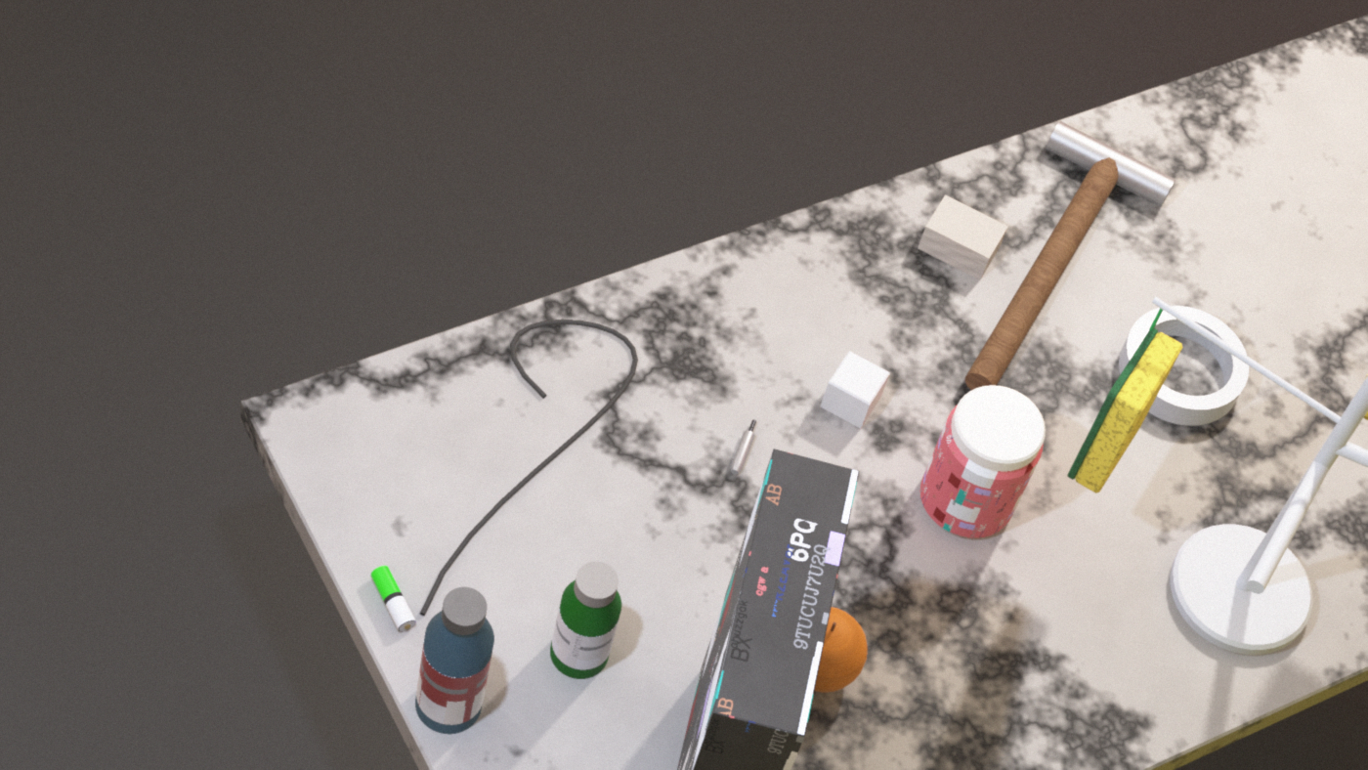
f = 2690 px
Prompt: What's the extra depth of the spot at column 206, row 468 beyond the plug @ column 743, row 449? A rough figure will do.
Response: 68 centimeters.

Prompt: Quick one: the box @ column 772, row 621 or the spot at column 1072, row 469, which is farther out from the camera?
Response: The spot at column 1072, row 469.

Prompt: Please determine how far apart the box @ column 772, row 621 and the plug @ column 743, row 449 are. A rough figure will do.
Response: 44 centimeters.

Prompt: How far away does the spot at column 281, row 757 sit from the point where this was shot? A rough figure will do.
Response: 259 centimeters.

Prompt: From where this photo was taken, how far away is the jar @ column 983, row 461? A rough figure will do.
Response: 199 centimeters.

